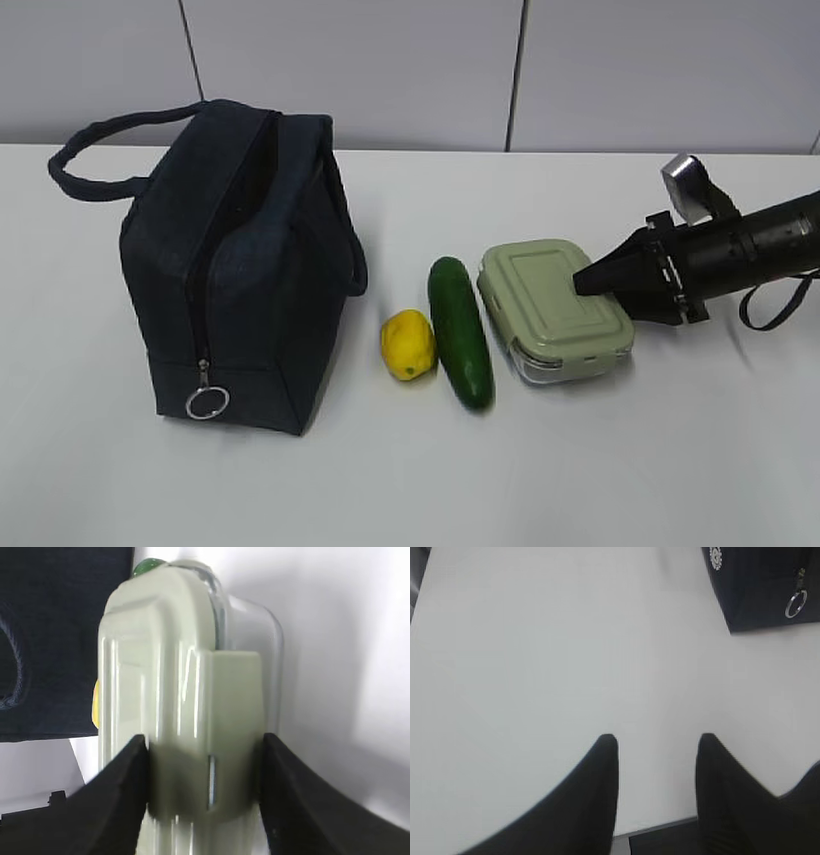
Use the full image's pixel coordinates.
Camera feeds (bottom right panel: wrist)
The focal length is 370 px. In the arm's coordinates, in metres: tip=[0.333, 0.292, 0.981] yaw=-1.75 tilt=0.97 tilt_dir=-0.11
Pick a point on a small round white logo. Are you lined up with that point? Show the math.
Small round white logo: pixel (714, 553)
Where the gripper would land if lowered straight down: (677, 844)
Gap right in the picture ≈ 0.043 m
Gap up in the picture ≈ 0.226 m
Picture right, in the arm's axes = (cos(yaw), sin(yaw)) = (cos(-1.75), sin(-1.75)) = (-0.178, -0.984)
Picture up, in the arm's axes = (-sin(yaw), cos(yaw)) = (0.984, -0.178)
Move = gap right × picture right + gap up × picture up = 0.043 × (-0.178, -0.984) + 0.226 × (0.984, -0.178) = (0.215, -0.083) m
Goal = tip + move = (0.333, 0.292) + (0.215, -0.083) = (0.548, 0.209) m
Length of the move = √(0.215² + (-0.083)²) = 0.230 m
Lined up (within 0.02 m)? 0.230 ≥ 0.02, so no
